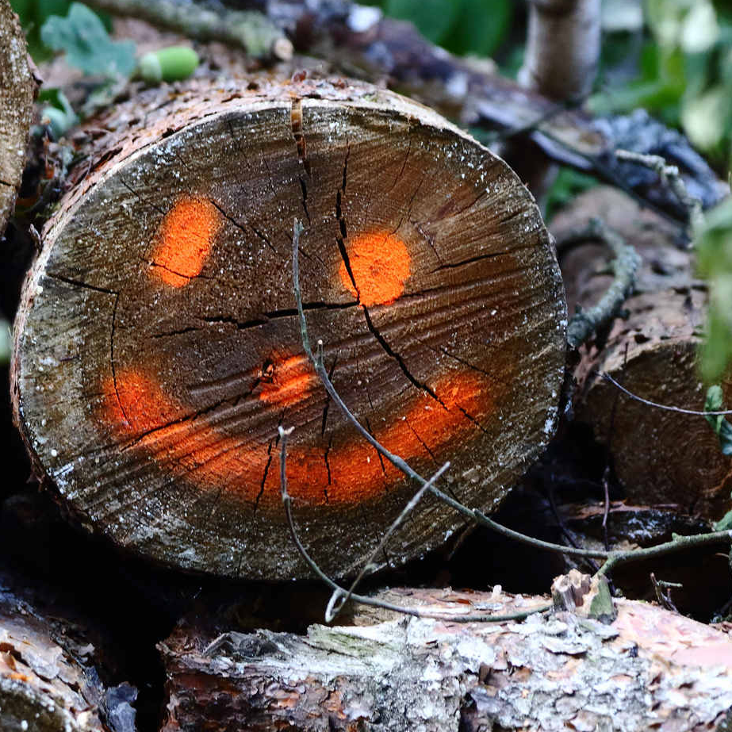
1. Hey, which is nearer the camera, the bare twig @ (x=507, y=529) or the smaller log @ (x=646, y=361)? Use a full sentence.
In the depth comparison of the bare twig @ (x=507, y=529) and the smaller log @ (x=646, y=361), the closer one is the bare twig.
2. Say the depth of the log with concentric rings @ (x=228, y=342). Use a full sentence.
The scene depth at the log with concentric rings @ (x=228, y=342) is 625 mm.
3. Determine whether the surface at (x=443, y=161) is located at a distance greater than 400 mm from the camera. Yes or no?
Yes
4. Work out how far the bare twig @ (x=507, y=529) is from the log with concentric rings @ (x=228, y=342). Use a full sentence.
The real-world distance between the bare twig @ (x=507, y=529) and the log with concentric rings @ (x=228, y=342) is approximately 135 mm.
5. I need to know if the surface at (x=197, y=315) is closer than 1000 mm to the camera. Yes or no?
Yes
6. How much distance separates the camera from the surface at (x=348, y=199)? Use a full sentence.
From where the picture was taken, the surface at (x=348, y=199) is about 622 mm away.
7. How far is the surface at (x=256, y=117) from where the picture was taken? Use a full sentence.
The surface at (x=256, y=117) has a depth from the camera of 609 mm.
